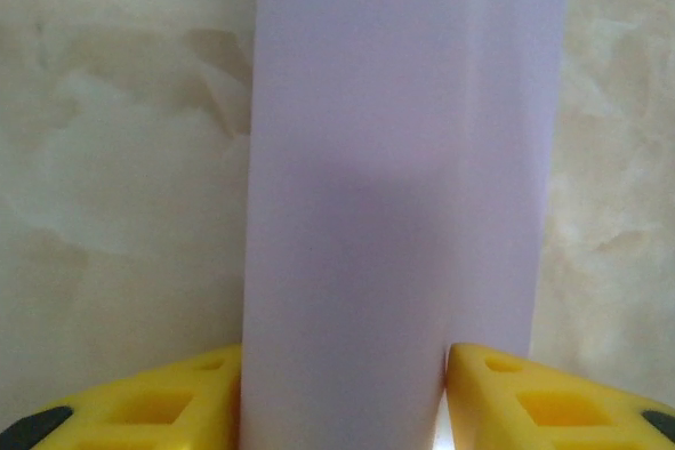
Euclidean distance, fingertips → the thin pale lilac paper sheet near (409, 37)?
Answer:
roughly 0.065 meters
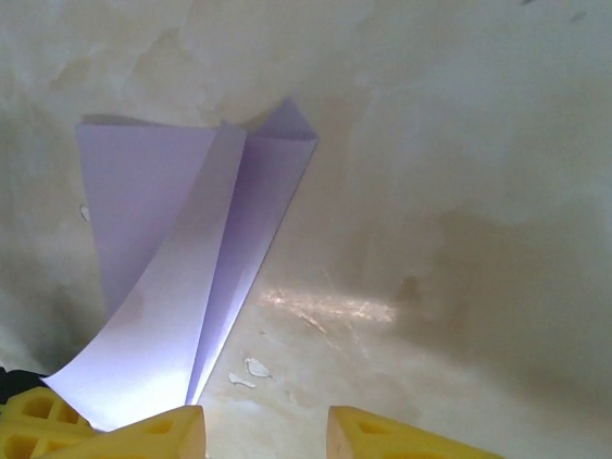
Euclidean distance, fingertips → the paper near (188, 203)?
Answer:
roughly 0.069 meters
